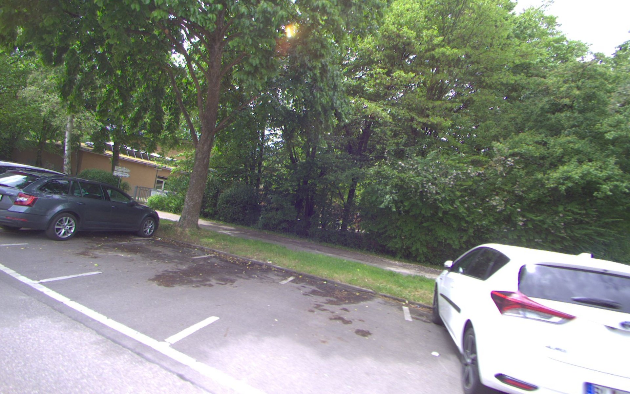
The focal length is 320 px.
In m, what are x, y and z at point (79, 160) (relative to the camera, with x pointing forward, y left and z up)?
(29.76, 21.74, 4.05)

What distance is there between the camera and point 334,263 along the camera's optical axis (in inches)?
358

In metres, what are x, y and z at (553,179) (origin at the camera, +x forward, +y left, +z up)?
(9.40, -6.87, 0.73)

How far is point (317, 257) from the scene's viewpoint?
968cm

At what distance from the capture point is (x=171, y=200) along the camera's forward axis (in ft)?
65.3

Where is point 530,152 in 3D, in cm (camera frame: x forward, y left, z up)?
(1014, -671, 162)

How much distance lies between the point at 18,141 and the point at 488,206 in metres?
42.6

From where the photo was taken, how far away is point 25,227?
6.77 meters

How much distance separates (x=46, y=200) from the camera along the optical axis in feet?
23.2

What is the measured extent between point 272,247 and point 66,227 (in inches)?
213

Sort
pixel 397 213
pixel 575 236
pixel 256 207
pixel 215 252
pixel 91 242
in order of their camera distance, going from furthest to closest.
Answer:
pixel 256 207, pixel 397 213, pixel 575 236, pixel 215 252, pixel 91 242

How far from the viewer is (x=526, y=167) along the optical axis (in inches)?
430

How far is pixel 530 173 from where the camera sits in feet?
34.8

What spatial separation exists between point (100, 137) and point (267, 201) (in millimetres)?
15570

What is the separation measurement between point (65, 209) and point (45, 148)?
1198 inches

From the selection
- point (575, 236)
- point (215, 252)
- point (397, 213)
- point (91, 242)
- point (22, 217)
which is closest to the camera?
point (22, 217)

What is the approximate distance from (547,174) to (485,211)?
7.07ft

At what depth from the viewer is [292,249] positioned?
11305mm

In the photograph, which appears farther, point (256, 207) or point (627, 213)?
point (256, 207)

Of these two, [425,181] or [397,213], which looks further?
[397,213]

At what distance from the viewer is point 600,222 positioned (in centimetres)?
999

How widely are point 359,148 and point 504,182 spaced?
14251 millimetres

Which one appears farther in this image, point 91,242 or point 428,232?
point 428,232
